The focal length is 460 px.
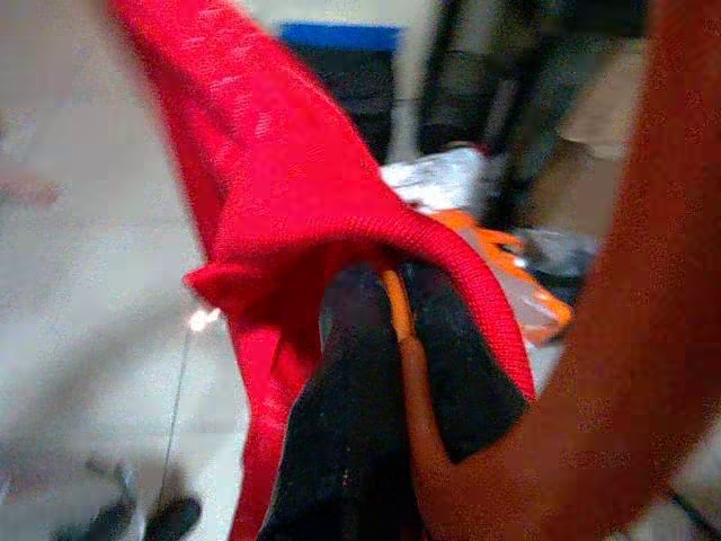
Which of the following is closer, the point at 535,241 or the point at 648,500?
the point at 648,500

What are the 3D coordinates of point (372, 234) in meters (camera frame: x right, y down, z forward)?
(0.003, -0.005, 0.084)

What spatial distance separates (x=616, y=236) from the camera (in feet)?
0.168

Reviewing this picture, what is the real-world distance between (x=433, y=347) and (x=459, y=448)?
0.014 meters

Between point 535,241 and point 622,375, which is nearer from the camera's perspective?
point 622,375

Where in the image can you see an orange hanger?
[397,310]

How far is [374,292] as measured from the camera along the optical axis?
0.076m

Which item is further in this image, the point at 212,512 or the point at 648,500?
the point at 212,512

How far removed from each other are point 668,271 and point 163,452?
3.018ft

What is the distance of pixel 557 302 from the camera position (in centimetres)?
74.7

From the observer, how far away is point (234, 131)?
125 millimetres

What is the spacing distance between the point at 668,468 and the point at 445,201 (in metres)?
1.013

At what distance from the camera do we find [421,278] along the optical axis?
0.077 metres

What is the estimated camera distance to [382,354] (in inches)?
2.50

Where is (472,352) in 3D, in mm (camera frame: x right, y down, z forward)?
(16, 12, 61)

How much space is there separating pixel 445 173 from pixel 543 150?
0.257 metres

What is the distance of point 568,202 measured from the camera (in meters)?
0.905

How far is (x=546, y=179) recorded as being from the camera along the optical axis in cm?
91.0
